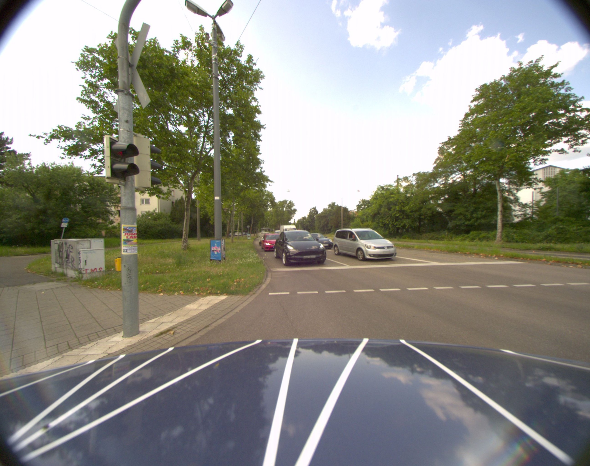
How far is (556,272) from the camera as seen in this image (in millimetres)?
7255

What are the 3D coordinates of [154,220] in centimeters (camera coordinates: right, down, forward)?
(-2707, -284, 3956)

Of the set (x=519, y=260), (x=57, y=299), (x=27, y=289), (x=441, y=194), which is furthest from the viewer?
(x=441, y=194)

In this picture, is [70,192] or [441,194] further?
[441,194]

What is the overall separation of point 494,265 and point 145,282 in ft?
43.2

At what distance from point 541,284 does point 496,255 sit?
4901mm

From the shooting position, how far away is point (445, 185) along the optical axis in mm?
24823

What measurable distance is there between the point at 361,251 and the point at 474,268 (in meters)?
4.34

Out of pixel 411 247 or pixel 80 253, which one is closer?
pixel 80 253

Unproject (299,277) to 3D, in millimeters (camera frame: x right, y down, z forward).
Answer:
(124, 1550, 7649)

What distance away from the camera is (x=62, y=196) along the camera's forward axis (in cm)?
2095

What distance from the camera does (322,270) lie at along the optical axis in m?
8.65

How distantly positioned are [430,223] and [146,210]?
52.8 meters

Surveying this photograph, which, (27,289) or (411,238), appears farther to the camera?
(411,238)

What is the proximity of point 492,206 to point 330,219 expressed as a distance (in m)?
47.5

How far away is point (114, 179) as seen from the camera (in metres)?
2.84

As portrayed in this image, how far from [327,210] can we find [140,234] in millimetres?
54240

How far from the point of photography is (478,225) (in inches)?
865

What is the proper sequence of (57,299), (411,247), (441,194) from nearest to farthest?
(57,299)
(411,247)
(441,194)

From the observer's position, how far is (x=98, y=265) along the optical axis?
754 cm

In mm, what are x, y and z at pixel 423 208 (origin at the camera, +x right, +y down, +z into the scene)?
(17518, -3699, 28582)

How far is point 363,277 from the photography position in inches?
284

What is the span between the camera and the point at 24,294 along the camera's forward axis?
6181 mm
